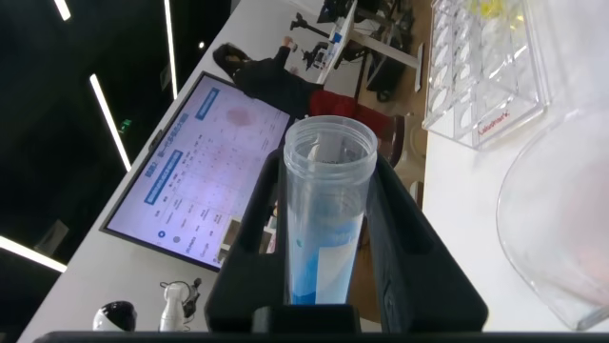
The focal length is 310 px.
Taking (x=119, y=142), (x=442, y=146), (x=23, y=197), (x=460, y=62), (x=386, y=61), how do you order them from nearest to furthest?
(x=460, y=62)
(x=442, y=146)
(x=386, y=61)
(x=23, y=197)
(x=119, y=142)

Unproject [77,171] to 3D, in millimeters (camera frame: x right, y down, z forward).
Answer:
(-3064, 7, 4205)

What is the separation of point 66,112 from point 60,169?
748mm

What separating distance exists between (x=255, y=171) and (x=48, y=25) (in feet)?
9.221

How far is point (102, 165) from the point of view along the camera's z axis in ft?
14.957

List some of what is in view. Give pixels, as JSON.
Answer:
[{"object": "beaker", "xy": [561, 219]}, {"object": "tube", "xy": [324, 229]}]

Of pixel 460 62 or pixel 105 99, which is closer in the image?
pixel 460 62

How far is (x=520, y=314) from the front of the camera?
225 millimetres

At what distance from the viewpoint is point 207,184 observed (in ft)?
9.522

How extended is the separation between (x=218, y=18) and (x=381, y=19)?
334.6 centimetres

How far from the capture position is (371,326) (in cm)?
141.9

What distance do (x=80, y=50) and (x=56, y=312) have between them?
2984mm

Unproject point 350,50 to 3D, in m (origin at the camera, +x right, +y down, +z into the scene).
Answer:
(0.533, -1.241, 3.185)

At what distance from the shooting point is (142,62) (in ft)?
15.306

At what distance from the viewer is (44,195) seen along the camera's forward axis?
12.704ft

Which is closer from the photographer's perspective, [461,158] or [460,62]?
[460,62]

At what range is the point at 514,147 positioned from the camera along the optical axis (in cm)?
29.0

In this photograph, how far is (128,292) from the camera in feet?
8.517
